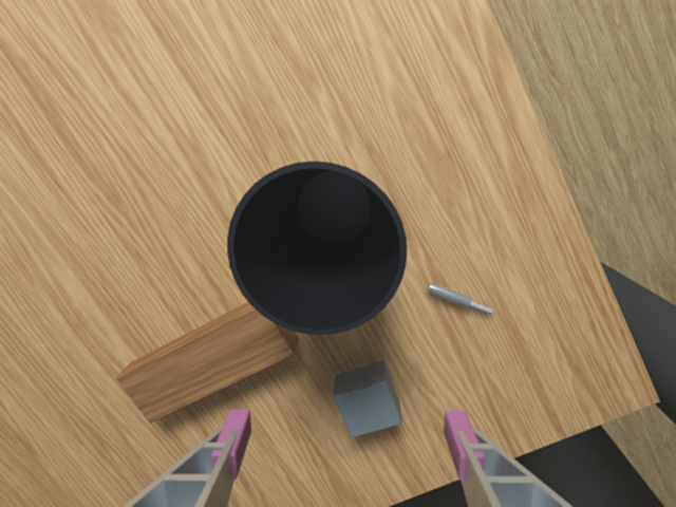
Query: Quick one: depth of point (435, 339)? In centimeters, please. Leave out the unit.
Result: 32.5
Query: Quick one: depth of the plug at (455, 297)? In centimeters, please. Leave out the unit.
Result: 30.6
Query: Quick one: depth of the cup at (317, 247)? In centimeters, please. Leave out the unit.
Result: 29.2
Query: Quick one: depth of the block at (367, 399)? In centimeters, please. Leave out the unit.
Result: 31.0
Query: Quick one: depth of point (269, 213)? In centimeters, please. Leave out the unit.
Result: 23.9
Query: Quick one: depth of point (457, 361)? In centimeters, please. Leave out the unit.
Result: 32.9
